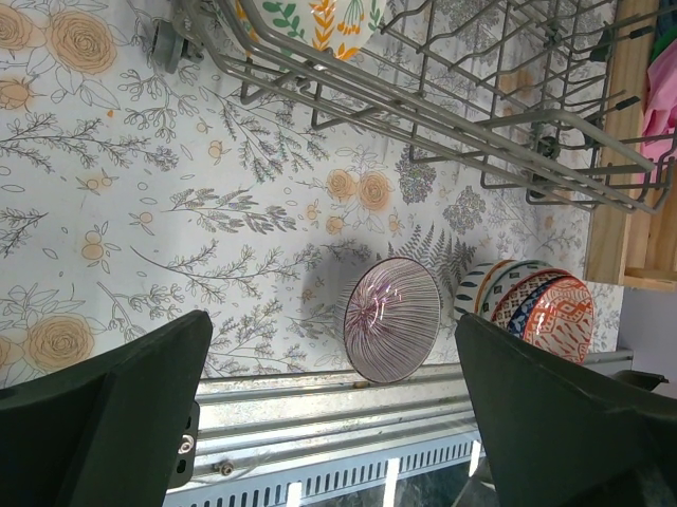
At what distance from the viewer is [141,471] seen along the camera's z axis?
0.10 m

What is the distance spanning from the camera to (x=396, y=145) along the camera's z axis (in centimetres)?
42.3

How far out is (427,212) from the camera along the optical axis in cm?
45.6

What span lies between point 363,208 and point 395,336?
129mm

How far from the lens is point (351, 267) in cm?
40.5

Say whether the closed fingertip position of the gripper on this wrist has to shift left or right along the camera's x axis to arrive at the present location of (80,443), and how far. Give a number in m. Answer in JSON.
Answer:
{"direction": "left", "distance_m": 0.045}

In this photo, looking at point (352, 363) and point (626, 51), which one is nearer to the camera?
point (352, 363)

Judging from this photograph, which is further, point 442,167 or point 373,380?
point 442,167

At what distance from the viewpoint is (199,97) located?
31.3 centimetres

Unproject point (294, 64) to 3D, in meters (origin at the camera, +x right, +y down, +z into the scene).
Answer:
(-0.023, -0.099, 0.208)

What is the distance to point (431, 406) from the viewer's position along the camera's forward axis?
48.4 cm

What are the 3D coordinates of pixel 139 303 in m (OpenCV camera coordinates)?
(-0.149, 0.032, 0.302)

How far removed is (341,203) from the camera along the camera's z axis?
39.2 centimetres

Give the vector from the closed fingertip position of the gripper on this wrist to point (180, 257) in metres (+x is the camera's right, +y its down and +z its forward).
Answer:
(-0.120, -0.021, 0.166)

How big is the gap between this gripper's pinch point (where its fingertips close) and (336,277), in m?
0.25

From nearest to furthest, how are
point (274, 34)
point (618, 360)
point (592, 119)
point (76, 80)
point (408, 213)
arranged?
point (274, 34) → point (76, 80) → point (408, 213) → point (592, 119) → point (618, 360)

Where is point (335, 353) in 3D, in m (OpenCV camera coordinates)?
(-0.005, 0.092, 0.403)

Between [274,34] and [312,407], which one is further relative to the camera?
[312,407]

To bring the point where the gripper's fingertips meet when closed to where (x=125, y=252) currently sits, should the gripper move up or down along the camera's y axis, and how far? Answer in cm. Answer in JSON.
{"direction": "up", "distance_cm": 2.4}

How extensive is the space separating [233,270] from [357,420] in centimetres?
20.8

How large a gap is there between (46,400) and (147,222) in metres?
0.26

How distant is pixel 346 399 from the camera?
1.358 feet

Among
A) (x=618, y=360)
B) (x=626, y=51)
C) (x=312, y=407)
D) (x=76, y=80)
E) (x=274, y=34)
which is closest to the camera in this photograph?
(x=274, y=34)

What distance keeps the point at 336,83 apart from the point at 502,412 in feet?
0.60

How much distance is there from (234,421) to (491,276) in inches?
11.51

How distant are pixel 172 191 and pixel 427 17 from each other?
32.7 centimetres

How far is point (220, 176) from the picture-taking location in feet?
1.07
